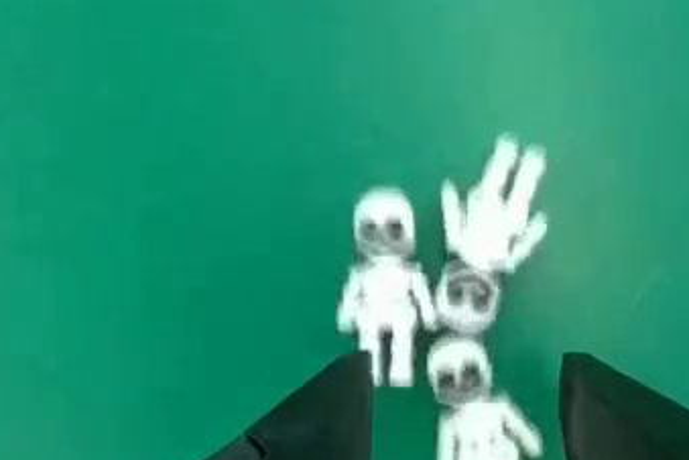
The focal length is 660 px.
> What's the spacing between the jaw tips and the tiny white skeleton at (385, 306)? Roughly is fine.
2 cm.
